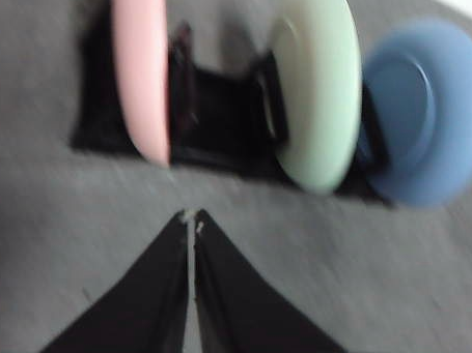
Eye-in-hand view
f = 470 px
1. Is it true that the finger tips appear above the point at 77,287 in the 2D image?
yes
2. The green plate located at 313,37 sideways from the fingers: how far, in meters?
0.092 m to the right
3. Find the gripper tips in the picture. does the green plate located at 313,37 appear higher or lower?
higher
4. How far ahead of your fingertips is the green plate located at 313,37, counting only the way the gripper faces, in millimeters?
around 251 mm
